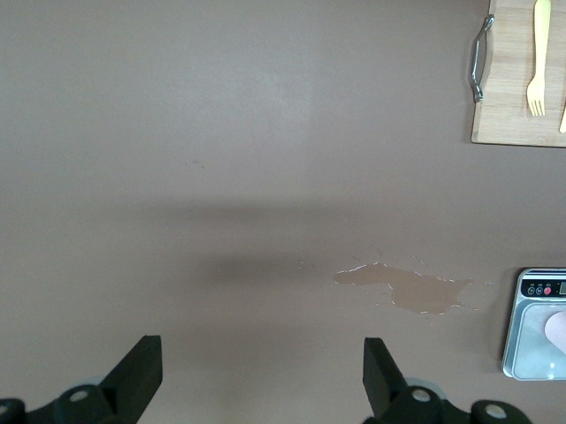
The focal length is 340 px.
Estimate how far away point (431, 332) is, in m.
0.591
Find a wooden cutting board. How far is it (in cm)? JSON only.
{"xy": [504, 121], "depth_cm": 51.8}
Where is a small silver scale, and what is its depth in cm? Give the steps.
Position in the image: (535, 346)
Opposite edges: (534, 268), (534, 379)
Span in the image = 379 − 268 = 111 px
Physical span ≈ 19.7 cm
Distance = focal length × physical span / span in the image = 340 × 19.7 / 111 = 60.3 cm
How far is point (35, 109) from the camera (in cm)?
46.5
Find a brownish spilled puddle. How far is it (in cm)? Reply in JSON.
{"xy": [419, 293], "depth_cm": 57.3}
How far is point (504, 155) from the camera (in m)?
0.536
